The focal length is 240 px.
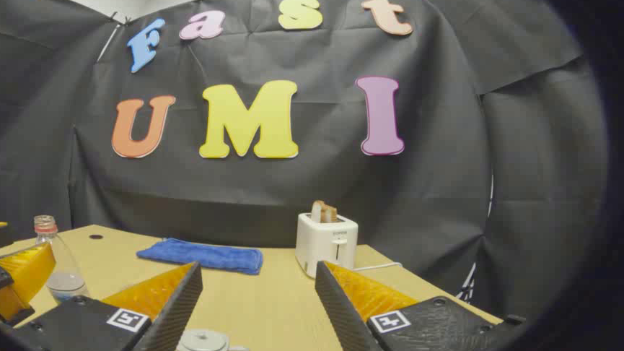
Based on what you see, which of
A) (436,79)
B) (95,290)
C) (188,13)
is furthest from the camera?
(188,13)

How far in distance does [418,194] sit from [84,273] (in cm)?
104.5

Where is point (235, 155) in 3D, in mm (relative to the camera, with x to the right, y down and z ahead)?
(-266, -78, 770)

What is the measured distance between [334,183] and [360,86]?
0.393m

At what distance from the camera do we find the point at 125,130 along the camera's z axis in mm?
745

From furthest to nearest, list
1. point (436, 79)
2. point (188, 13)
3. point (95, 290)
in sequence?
1. point (188, 13)
2. point (436, 79)
3. point (95, 290)

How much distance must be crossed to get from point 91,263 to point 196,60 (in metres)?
0.962

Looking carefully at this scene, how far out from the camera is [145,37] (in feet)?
2.600

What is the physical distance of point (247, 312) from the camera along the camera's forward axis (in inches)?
14.30

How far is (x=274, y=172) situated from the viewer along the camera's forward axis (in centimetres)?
76.8

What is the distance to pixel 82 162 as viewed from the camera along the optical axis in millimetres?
700

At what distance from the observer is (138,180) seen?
72.9 cm

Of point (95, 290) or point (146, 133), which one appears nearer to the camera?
point (95, 290)

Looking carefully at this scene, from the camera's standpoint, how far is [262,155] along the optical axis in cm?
77.2

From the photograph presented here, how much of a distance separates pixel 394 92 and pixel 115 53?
1.454m

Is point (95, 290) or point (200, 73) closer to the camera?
point (95, 290)

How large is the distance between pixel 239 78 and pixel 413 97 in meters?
0.666

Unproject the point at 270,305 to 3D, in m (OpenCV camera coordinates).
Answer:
(-0.068, 0.305, 0.403)

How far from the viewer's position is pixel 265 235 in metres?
0.774

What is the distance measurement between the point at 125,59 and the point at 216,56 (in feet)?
1.931

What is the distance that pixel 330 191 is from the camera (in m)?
0.773

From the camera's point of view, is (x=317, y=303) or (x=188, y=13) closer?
(x=317, y=303)

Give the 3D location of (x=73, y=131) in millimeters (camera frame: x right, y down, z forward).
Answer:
(-1173, -241, 658)
